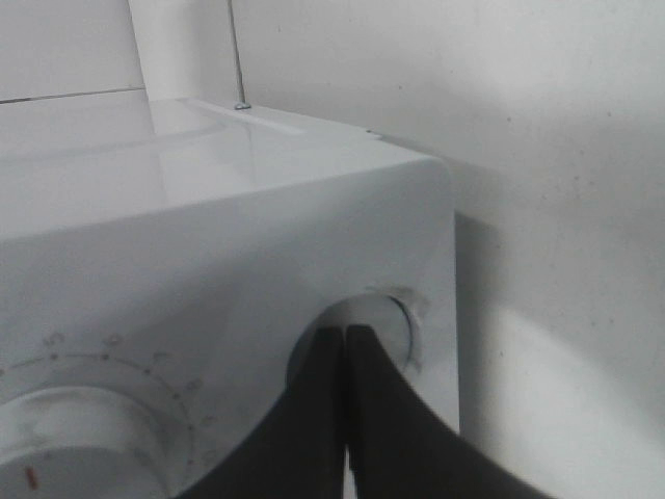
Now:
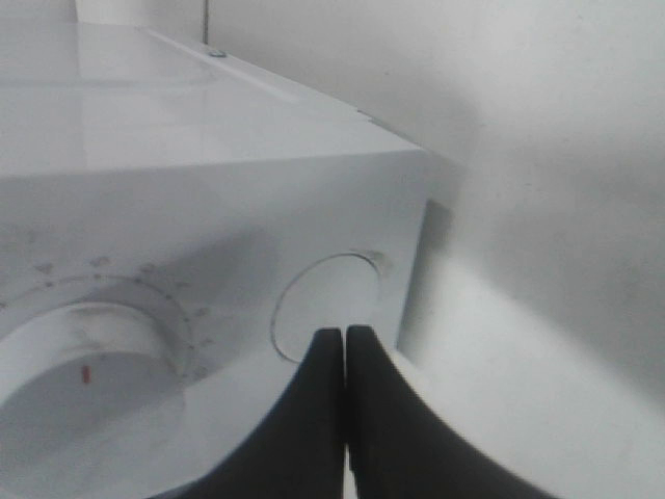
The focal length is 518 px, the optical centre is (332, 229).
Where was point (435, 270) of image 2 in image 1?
[491, 301]
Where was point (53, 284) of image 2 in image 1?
[4, 372]
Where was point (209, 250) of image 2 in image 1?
[186, 310]
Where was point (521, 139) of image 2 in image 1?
[558, 125]
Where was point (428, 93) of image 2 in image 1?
[447, 97]
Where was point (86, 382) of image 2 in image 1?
[34, 487]
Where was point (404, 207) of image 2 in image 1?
[427, 229]
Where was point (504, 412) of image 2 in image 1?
[604, 474]
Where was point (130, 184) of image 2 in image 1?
[75, 245]
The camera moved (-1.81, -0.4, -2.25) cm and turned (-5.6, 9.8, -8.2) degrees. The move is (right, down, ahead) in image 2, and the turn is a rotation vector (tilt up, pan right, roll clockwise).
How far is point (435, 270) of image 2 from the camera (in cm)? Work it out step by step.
In image 1: (491, 301)
Lens distortion: small
Without the rotation = (491, 301) rotated by (5.6, -9.8, 8.2) degrees = (389, 263)
Disparity in x = 389 - 435 = -46 px
Pixels from centre = 389 - 332 = 57 px
Depth = (focal length * move right - pixels from centre * move ahead) / disparity = (518 * (-1.81) - 57 * (-2.25)) / (-46) = (-937.58 - (-128.25)) / (-46) = -809.33 / (-46) = 17.6 cm
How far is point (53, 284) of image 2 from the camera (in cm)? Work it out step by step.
In image 1: (4, 372)
Lens distortion: small
Without the rotation = (4, 372) rotated by (5.6, -9.8, 8.2) degrees = (-145, 275)
Disparity in x = -145 - 53 = -198 px
Pixels from centre = -145 - 332 = -477 px
Depth = (focal length * move right - pixels from centre * move ahead) / disparity = (518 * (-1.81) - (-477) * (-2.25)) / (-198) = (-937.58 - 1073.25) / (-198) = -2010.83 / (-198) = 10.2 cm
